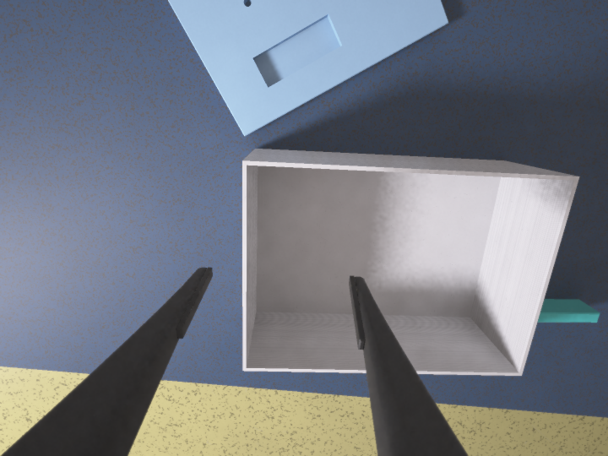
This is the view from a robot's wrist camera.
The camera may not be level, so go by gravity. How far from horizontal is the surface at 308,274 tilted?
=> ~0 deg.
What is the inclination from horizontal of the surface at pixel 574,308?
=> ~89 deg.
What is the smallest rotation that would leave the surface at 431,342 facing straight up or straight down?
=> ~90 deg.
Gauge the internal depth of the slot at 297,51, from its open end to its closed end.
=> ~0.6 cm.
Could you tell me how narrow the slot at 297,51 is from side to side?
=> ~1.8 cm.
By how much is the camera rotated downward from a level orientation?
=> ~72 deg.
